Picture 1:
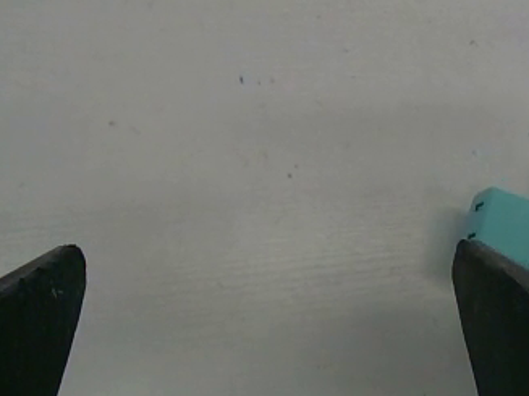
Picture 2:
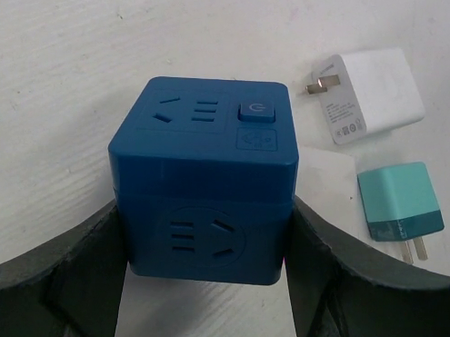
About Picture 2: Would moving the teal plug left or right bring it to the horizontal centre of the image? left
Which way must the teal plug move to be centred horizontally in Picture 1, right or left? left
